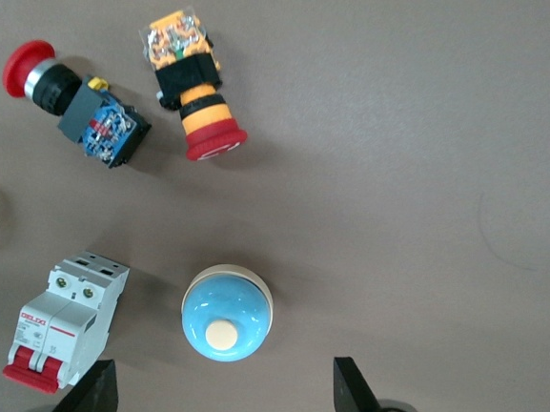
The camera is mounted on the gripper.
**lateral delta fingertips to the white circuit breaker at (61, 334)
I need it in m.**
Probably 0.095 metres to the left.

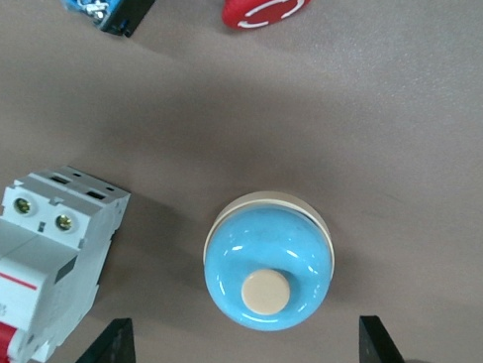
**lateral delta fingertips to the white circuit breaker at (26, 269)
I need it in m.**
Probably 0.077 metres to the left.

